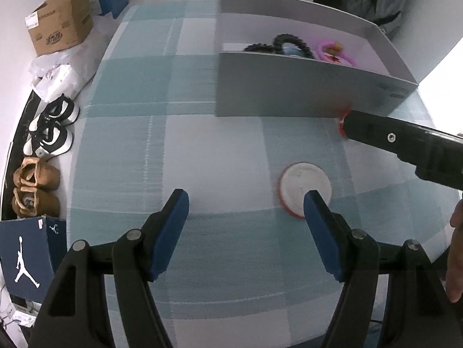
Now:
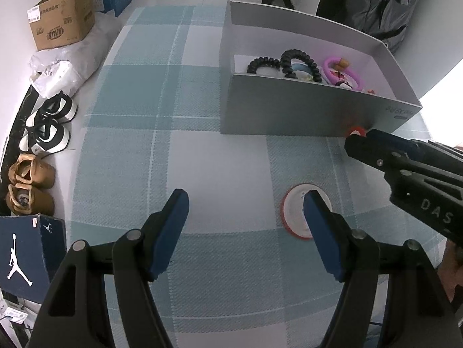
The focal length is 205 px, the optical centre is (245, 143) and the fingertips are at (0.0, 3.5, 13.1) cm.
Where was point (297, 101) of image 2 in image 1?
[289, 79]
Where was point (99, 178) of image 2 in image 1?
[97, 167]
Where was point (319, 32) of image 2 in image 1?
[312, 17]
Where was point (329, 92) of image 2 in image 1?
[321, 68]
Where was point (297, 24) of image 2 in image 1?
[289, 9]
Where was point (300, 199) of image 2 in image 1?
[297, 178]
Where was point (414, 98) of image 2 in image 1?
[410, 75]
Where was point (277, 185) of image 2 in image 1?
[273, 165]
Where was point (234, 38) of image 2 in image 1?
[226, 26]
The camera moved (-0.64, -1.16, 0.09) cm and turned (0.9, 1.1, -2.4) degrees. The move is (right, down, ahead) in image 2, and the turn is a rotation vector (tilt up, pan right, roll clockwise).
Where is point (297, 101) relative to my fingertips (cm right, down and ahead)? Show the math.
In image 1: (289, 79)
Lens distortion: too large to triangulate
Estimated depth ≈ 12.3 cm
Right of the camera = (x - centre x) × depth / focal length = (297 - 245) × 12.3 / 205 = 3.1 cm
Down from the camera = (y - centre y) × depth / focal length = (101 - 143) × 12.3 / 205 = -2.5 cm
Offset = (right, down, depth) - fingertips = (3.1, -2.5, 12.3) - (0.0, 3.5, 13.1) = (3.1, -6.0, -0.8) cm
If I closed now, would that point be between the fingertips? no
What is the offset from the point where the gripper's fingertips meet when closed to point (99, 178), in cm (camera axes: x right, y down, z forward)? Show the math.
In image 1: (97, 167)
Lens distortion: too large to triangulate
Estimated depth ≈ 11.7 cm
Right of the camera ≈ -10.3 cm
Down from the camera ≈ 2.5 cm
Offset = (right, down, depth) - fingertips = (-10.3, 2.5, 11.7) - (0.0, 3.5, 13.1) = (-10.3, -1.0, -1.4) cm
If I closed now, would that point be between the fingertips? no
